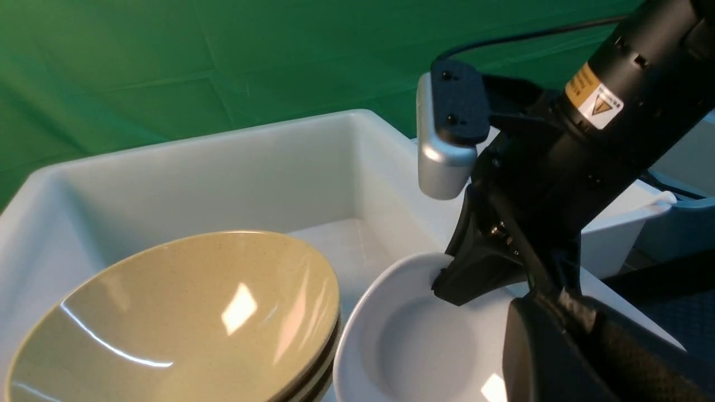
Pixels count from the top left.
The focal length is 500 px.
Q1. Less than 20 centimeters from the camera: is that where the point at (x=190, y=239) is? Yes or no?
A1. No

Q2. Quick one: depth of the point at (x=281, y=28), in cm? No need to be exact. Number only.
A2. 64

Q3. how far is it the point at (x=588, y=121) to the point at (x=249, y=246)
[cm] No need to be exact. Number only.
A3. 30

